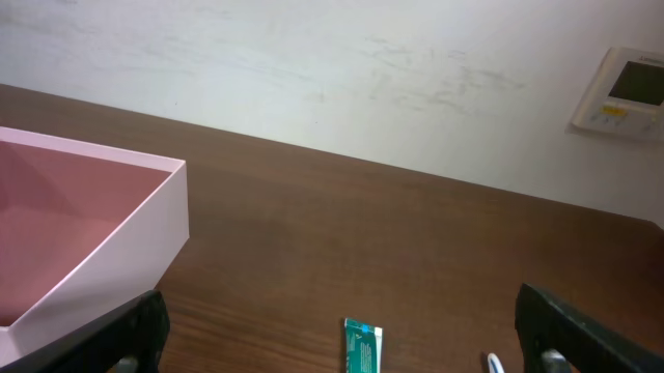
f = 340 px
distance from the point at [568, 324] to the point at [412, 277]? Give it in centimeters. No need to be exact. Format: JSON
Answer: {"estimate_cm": 31}
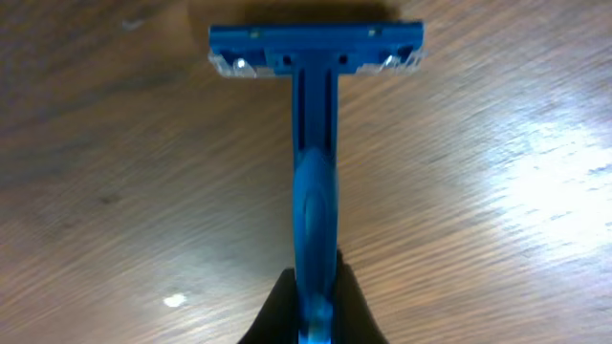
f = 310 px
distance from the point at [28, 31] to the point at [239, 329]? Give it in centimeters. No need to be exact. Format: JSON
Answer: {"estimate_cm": 11}
